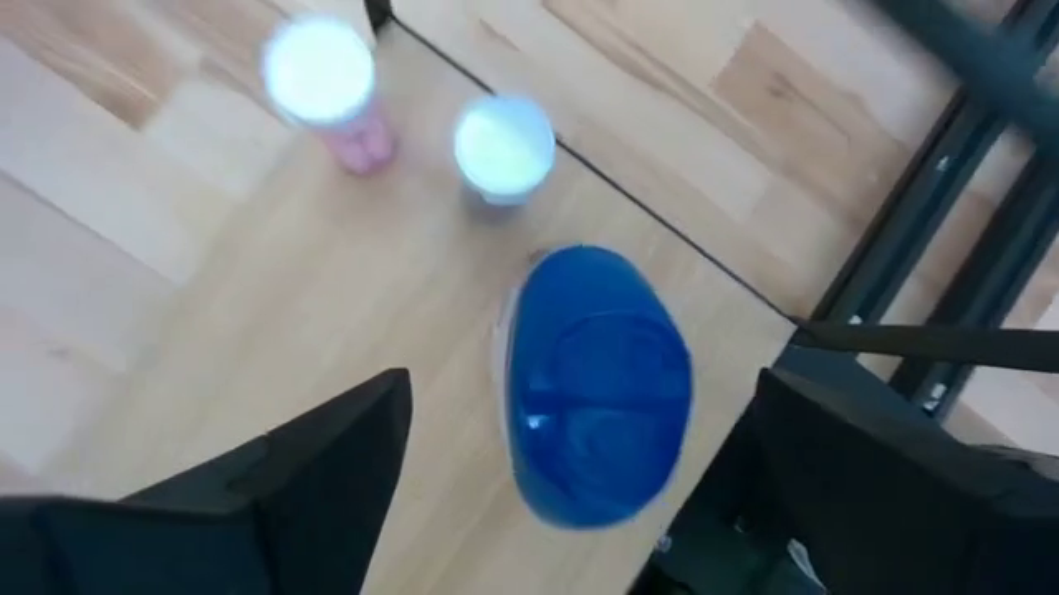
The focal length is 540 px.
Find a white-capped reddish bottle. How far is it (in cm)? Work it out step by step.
Pixel: (318, 65)
Opposite edges: (280, 110), (374, 83)
Size in the image = sqrt((374 - 280)**2 + (110 - 83)**2) = 98 px
True size ~ 2.4 cm
Distance = focal length * true size / size in the image = 540 * 2.4 / 98 = 13.2 cm
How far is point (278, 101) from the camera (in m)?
0.131
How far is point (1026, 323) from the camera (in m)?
0.272
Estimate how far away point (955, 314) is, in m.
0.260
